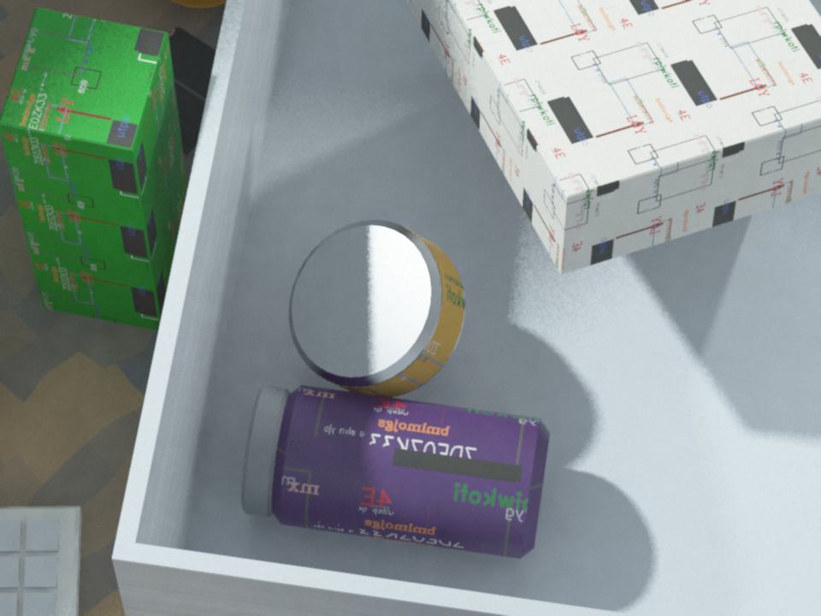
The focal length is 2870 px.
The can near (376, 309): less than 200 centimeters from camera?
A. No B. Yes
B. Yes
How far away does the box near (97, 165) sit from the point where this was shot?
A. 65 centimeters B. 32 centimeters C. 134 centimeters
C. 134 centimeters
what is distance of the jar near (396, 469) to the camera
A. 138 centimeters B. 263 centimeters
A. 138 centimeters
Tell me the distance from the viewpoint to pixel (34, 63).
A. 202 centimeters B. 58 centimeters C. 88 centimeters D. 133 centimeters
D. 133 centimeters
